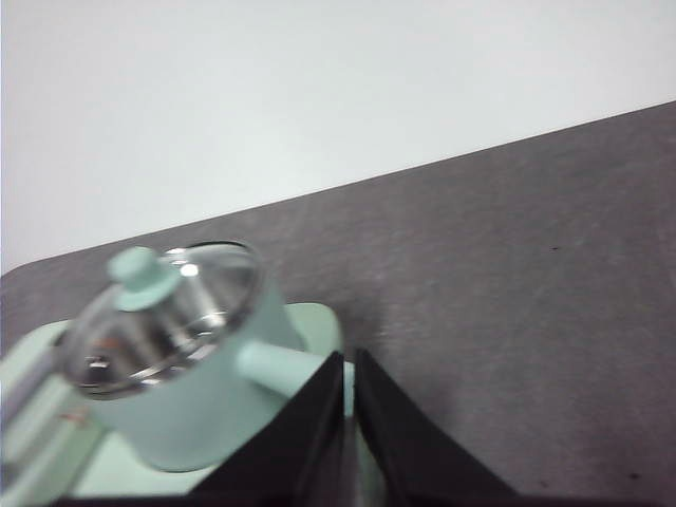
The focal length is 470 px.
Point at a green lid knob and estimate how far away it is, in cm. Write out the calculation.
Pixel: (149, 280)
Endpoints: (138, 247), (151, 306)
Span in the image = sqrt((151 - 138)^2 + (306 - 247)^2) = 60 px
Physical span ≈ 4.2 cm
Distance = focal length * physical span / span in the image = 470 * 4.2 / 60 = 32.9 cm
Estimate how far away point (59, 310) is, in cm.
74.2
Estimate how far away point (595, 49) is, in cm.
63.3
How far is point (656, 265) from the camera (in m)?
0.419
